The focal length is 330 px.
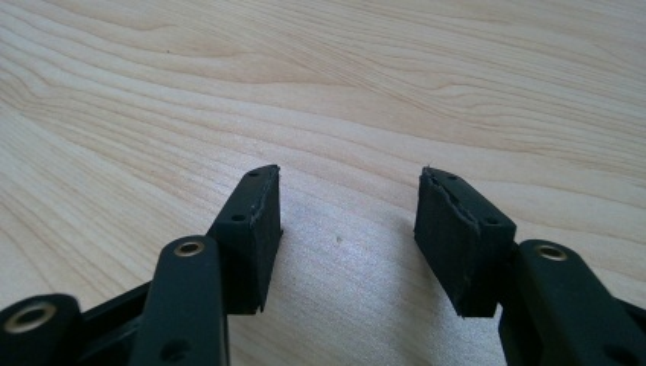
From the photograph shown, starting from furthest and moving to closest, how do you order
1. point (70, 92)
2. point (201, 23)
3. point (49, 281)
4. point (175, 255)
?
point (201, 23)
point (70, 92)
point (49, 281)
point (175, 255)

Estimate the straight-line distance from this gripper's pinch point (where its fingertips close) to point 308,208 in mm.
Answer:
14

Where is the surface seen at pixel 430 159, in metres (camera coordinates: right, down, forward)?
(0.042, -0.010, 0.128)

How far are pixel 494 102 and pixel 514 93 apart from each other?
0.042ft

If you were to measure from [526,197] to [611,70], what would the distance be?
0.098m

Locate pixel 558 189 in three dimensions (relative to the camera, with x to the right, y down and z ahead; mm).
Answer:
(87, 2, 121)

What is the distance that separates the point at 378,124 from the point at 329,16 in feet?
0.276

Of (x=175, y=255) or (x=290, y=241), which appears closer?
(x=175, y=255)

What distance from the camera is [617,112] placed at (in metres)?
0.144

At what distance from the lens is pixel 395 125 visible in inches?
5.41

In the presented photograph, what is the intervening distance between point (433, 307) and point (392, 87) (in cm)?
9.7

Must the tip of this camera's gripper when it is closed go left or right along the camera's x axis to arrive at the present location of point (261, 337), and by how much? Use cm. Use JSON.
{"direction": "left", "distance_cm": 2.6}

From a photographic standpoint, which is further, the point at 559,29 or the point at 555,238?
the point at 559,29

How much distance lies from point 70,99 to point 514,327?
17.8 centimetres

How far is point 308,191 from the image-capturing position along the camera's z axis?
0.118 meters

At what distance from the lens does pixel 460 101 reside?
146 millimetres

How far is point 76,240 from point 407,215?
4.29 inches

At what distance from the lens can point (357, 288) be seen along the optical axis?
0.099m

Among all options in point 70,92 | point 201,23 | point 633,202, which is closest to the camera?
point 633,202

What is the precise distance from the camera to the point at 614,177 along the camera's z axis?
0.124m

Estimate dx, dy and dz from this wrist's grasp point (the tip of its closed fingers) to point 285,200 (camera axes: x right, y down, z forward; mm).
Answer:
(-22, -2, 4)

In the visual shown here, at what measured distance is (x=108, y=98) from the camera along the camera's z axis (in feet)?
0.470

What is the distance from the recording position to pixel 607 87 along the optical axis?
0.500 feet

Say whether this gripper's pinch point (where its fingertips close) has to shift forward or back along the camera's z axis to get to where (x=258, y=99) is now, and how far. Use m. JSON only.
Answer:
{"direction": "forward", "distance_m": 0.032}

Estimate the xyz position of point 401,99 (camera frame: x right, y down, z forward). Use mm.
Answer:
(35, -37, 146)

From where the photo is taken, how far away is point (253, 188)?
0.086 metres
